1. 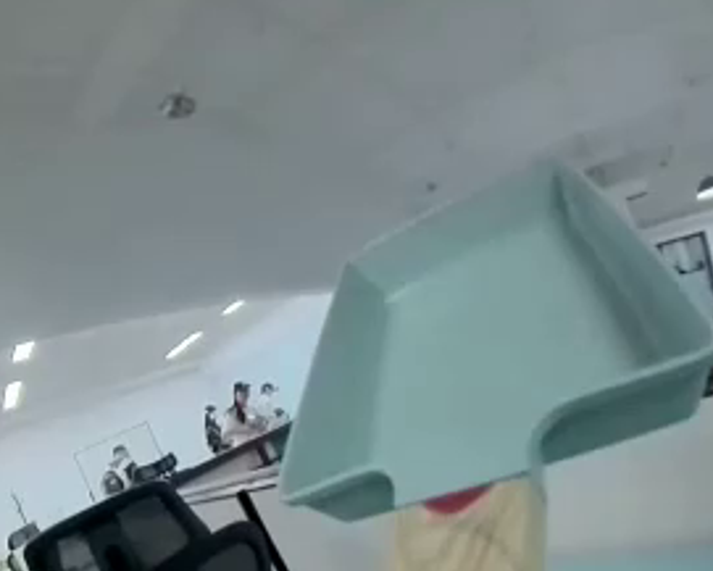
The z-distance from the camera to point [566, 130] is 4.49m.
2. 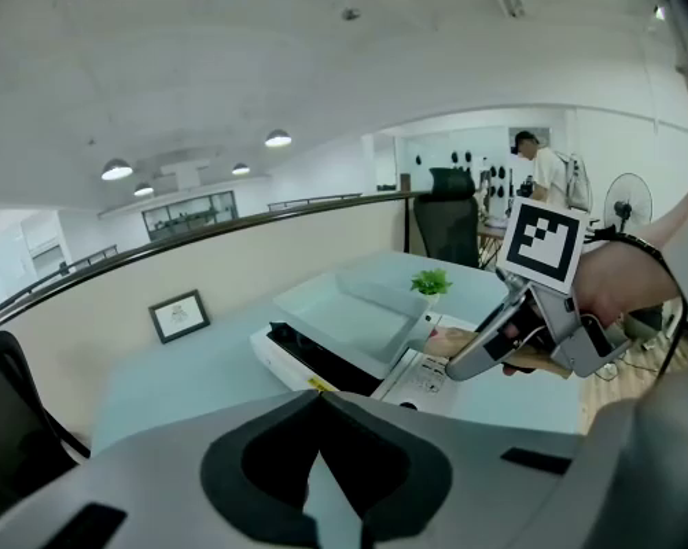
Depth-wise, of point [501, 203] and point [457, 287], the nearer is point [457, 287].
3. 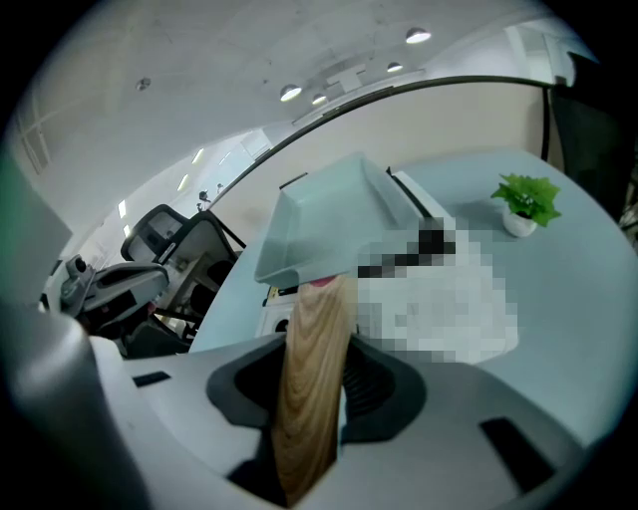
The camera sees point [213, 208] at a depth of 0.84m.
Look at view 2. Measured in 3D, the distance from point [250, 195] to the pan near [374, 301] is 7.44m.
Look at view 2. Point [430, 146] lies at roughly 4.65m from the camera.
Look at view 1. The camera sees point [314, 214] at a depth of 4.24m.
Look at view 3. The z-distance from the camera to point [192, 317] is 0.58m.
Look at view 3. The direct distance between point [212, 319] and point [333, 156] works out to 0.71m.
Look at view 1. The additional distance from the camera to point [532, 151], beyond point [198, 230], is 1.61m.
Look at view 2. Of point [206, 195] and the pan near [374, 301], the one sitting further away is point [206, 195].
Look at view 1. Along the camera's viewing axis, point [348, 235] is 4.59m out.
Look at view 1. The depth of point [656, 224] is 5.68m.
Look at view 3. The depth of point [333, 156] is 0.51m.
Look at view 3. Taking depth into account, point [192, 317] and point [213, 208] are 0.67m apart.
